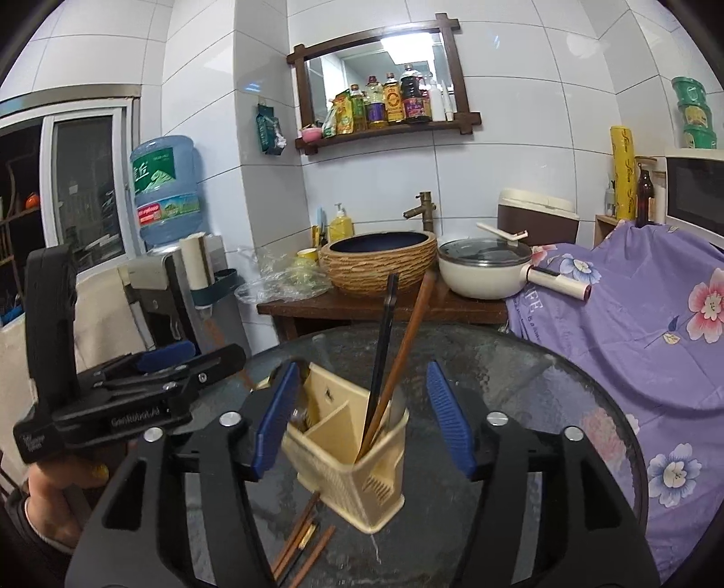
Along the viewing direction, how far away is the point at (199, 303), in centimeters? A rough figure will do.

80 cm

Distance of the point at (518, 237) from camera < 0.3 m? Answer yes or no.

No

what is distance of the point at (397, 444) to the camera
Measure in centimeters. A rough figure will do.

19 cm

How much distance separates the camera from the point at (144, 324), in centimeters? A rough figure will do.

89 cm

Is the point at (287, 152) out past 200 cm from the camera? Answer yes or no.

No

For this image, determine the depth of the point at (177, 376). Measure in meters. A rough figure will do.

0.12 m

